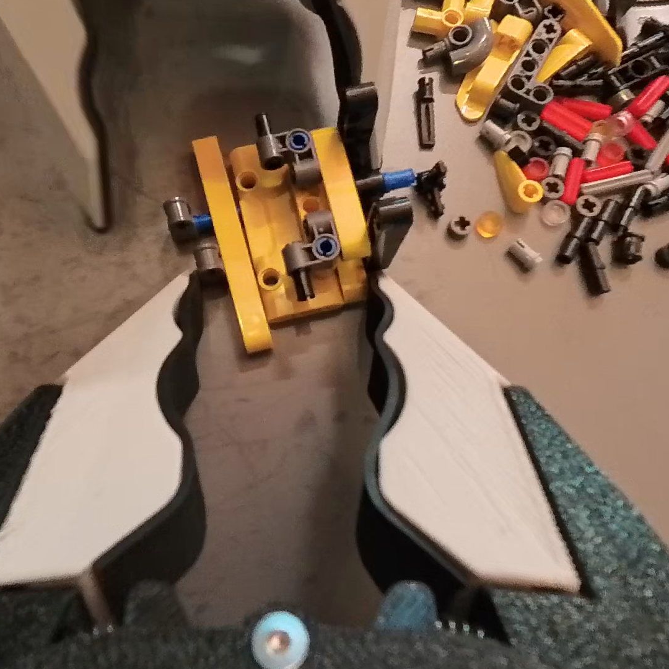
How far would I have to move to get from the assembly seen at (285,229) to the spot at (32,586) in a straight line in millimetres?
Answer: Roughly 112mm.
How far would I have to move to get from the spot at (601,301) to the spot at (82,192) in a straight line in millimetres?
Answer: Roughly 159mm.
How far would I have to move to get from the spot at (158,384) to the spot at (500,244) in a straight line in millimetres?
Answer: Roughly 119mm.
